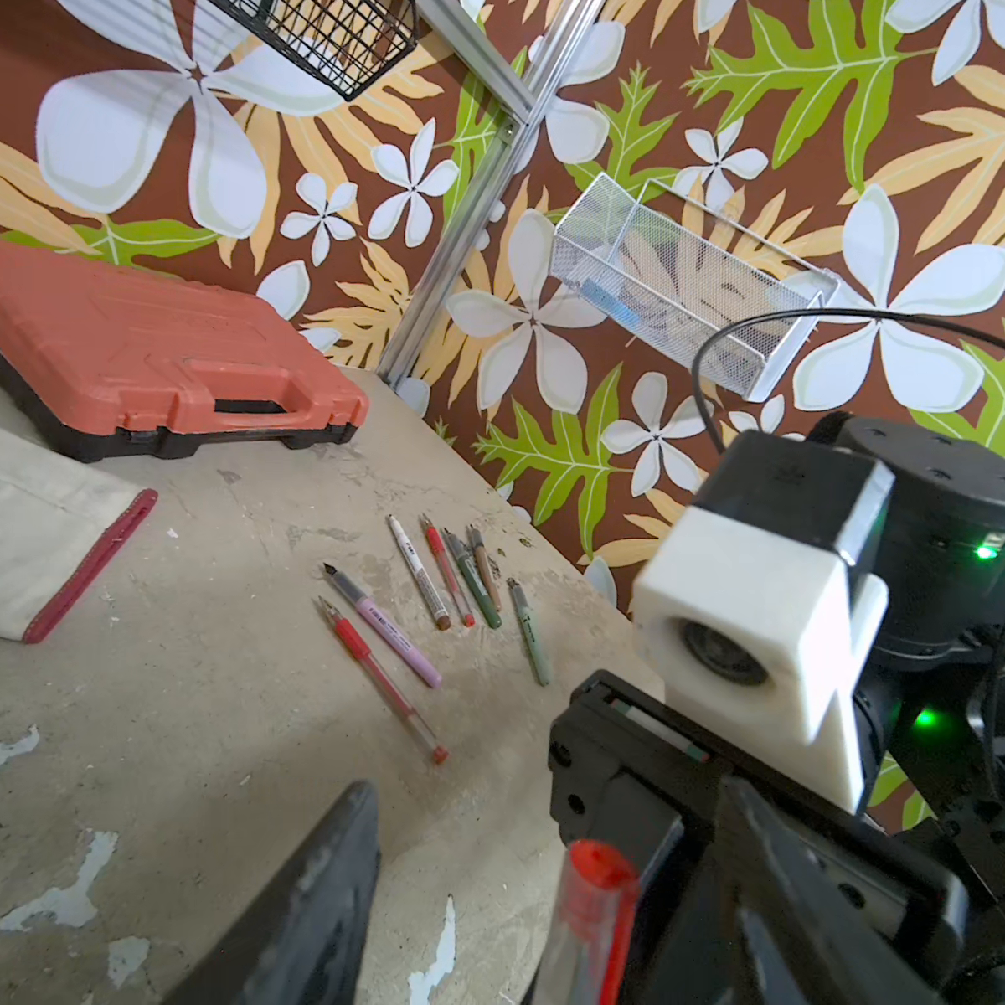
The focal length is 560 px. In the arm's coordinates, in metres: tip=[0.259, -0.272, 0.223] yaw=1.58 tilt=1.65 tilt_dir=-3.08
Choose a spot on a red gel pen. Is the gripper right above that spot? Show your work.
Red gel pen: at (579, 957)
Spot straight below the gripper: below the image
Error right in the image ≈ 0.009 m
Error up in the image ≈ -0.016 m, after correcting for the viewing angle (in raw pixels, the point is above the landing spot)
Image right, in the arm's axes = (cos(yaw), sin(yaw)) = (cos(1.58), sin(1.58)) = (-0.009, 1.000)
Image up, in the arm's axes = (-sin(yaw), cos(yaw)) = (-1.000, -0.009)
Move = error right × image right + error up × image up = 0.009 × (-0.009, 1.000) + (-0.016) × (-1.000, -0.009) = (0.016, 0.009) m
Target = tip + move = (0.259, -0.272) + (0.016, 0.009) = (0.275, -0.263) m
Length of the move = √(0.016² + 0.009²) = 0.018 m
Lined up (within 0.02 m)? 0.018 < 0.02, so yes
